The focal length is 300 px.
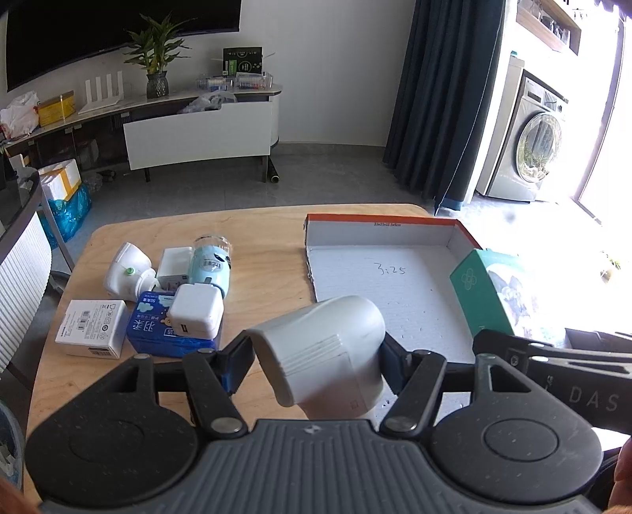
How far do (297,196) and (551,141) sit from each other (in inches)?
67.04

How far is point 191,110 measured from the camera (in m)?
0.93

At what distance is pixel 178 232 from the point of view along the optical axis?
1.268 ft

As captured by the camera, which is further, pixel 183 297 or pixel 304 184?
pixel 304 184

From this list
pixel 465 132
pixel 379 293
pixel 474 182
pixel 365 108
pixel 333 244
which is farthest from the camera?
pixel 365 108

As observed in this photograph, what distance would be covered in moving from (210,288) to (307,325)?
15.3 centimetres

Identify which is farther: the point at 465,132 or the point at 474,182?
the point at 474,182

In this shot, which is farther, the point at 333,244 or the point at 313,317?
the point at 333,244

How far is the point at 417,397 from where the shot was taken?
6.9 centimetres

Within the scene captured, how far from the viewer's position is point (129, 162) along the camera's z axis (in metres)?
0.95

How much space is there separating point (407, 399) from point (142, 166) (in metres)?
1.25

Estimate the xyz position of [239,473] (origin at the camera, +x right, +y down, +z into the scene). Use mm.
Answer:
(-14, 38, 44)

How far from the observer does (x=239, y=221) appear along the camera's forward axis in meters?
0.42

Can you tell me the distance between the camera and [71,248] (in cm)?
87.0

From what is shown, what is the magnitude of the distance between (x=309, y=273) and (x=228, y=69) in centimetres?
129.4

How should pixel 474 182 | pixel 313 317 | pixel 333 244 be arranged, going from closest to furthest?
pixel 313 317 → pixel 333 244 → pixel 474 182

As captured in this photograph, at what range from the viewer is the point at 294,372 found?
100 millimetres

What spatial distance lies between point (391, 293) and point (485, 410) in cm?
27.8

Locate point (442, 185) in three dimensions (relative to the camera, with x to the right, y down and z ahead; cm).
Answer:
(56.0, -37.0, 116.8)

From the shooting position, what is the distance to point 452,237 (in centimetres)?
40.4

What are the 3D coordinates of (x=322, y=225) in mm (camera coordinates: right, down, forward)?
(9, -56, 369)

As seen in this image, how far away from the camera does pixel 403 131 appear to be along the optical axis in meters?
1.39
